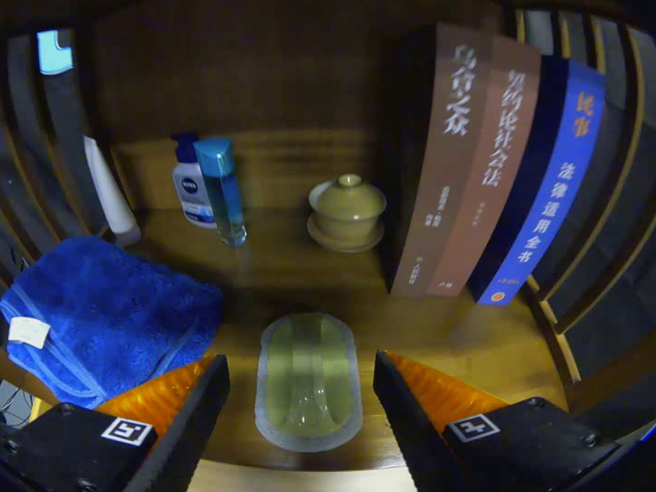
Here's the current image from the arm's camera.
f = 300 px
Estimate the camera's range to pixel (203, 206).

324 mm

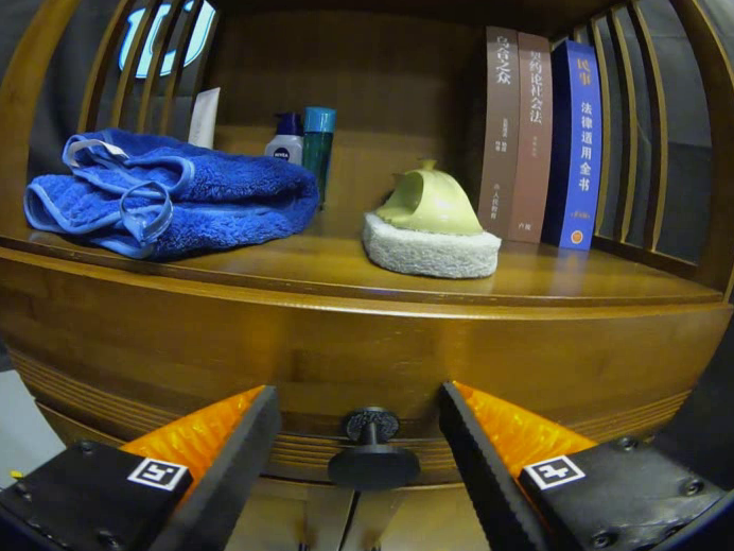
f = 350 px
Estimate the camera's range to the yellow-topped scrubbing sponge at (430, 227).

168 mm

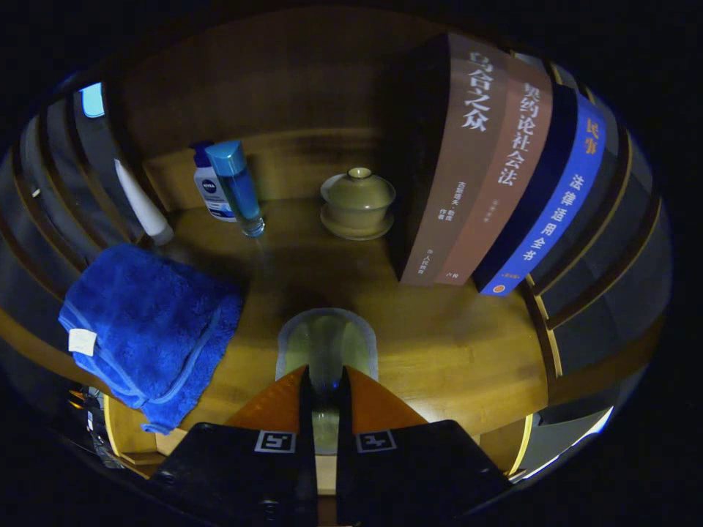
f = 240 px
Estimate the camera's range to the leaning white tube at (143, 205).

206 mm

